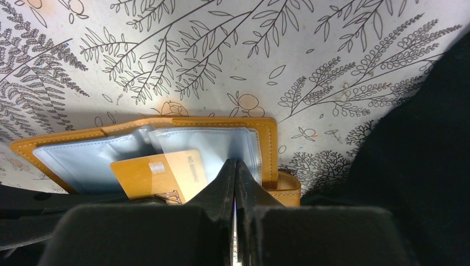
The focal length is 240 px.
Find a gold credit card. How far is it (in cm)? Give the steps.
Pixel: (165, 175)
Endpoints: (121, 186), (204, 173)
Size in pixels = sqrt((204 - 121)^2 + (186 - 173)^2) = 84 px
Actual size: about 5.4 cm
Depth = focal length * actual size / size in pixels = 240 * 5.4 / 84 = 15.4 cm
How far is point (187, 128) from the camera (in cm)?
13.4
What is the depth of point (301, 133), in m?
0.129
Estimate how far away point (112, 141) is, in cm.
13.9
